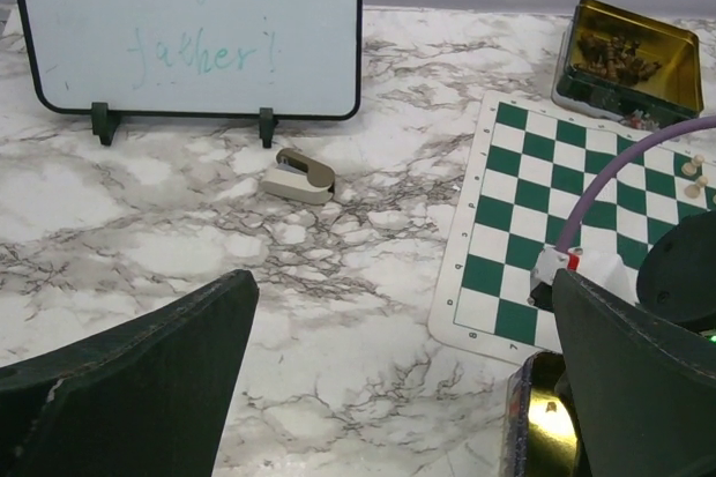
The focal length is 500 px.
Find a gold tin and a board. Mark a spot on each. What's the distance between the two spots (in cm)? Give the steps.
Gold tin: at (638, 98), depth: about 58.6 cm
Board: at (200, 25), depth: about 46.4 cm
Gap across the image: about 46.1 cm
Depth gap = 58.6 - 46.4 = 12.2 cm
Straight-line distance = sqrt(gap across the image^2 + depth gap^2) = sqrt(46.1^2 + 12.2^2) = 47.7 cm
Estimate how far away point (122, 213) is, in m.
0.445
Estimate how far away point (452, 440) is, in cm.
38.4
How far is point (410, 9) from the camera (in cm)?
68.9
